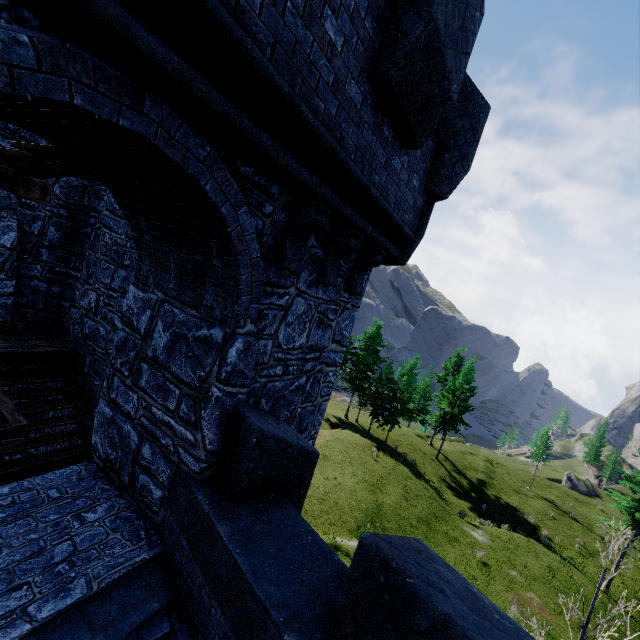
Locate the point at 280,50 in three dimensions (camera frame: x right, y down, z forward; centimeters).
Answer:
(-29, -201, 238)

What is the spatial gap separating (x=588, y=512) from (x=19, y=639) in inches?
2078

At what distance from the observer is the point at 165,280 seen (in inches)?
163

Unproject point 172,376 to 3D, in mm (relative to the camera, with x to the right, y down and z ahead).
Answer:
(-1833, 702, 3977)

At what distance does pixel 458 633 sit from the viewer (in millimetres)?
1824

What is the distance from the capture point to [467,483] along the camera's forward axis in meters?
36.2

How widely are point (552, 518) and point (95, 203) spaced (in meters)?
46.6

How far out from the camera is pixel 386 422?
117 ft

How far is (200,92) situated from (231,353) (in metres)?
2.36

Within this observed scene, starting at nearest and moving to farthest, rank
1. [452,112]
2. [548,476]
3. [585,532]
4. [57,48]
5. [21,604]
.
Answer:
[57,48] < [21,604] < [452,112] < [585,532] < [548,476]

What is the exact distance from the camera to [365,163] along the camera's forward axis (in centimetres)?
386

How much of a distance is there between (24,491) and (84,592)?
1.73 meters

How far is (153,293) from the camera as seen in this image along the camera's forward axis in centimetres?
428

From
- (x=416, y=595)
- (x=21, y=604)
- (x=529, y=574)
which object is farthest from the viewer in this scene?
(x=529, y=574)

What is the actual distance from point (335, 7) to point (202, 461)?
4600 mm

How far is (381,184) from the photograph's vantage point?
4363mm

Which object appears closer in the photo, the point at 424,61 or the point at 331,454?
the point at 424,61

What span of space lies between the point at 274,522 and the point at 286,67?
13.8 ft

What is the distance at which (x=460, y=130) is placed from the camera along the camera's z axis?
568cm

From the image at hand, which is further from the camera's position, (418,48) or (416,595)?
(418,48)

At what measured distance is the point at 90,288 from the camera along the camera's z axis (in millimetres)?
8320

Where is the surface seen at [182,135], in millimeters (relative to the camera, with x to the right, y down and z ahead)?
(-1026, -1376, 2387)
